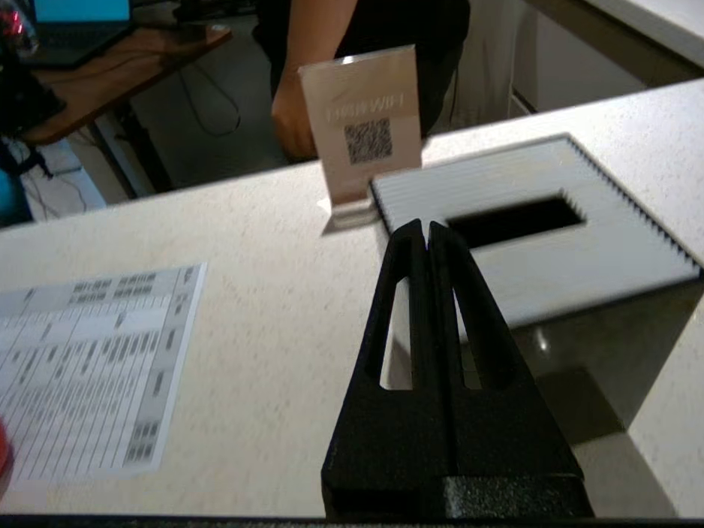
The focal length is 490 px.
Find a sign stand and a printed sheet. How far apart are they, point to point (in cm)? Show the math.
Sign stand: at (362, 122), depth ≈ 46.0 cm
Printed sheet: at (45, 363), depth ≈ 41.2 cm
Difference in the image plane ≈ 34.2 cm
Depth difference = 46.0 − 41.2 = 4.8 cm
Total distance = √(difference in the image plane² + depth difference²) = √(34.2² + 4.8²) = 34.5 cm
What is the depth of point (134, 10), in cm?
128.1
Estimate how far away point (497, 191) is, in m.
0.28
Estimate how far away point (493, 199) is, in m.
0.27
